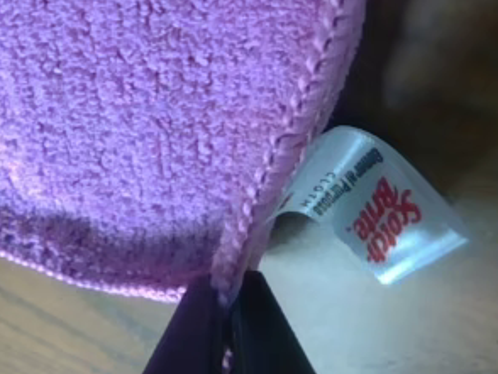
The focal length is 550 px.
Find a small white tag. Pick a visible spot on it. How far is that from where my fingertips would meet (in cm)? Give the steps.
Where the fingertips would meet: at (219, 314), depth ≈ 9.5 cm
Small white tag: at (358, 190), depth ≈ 9.1 cm
Ahead = object depth - fingertip depth = 9.1 - 9.5 = -0.4 cm
Right of the fingertips ≈ 2.3 cm
Down from the fingertips ≈ -2.2 cm
Straight-line distance = √(ahead² + right² + down²) = √((-0.4)² + 2.3² + (-2.2)²) = 3.2 cm
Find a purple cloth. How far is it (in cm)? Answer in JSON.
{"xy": [24, 4], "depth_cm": 10.2}
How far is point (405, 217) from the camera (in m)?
0.089
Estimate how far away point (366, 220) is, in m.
0.092
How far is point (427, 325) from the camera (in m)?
0.103
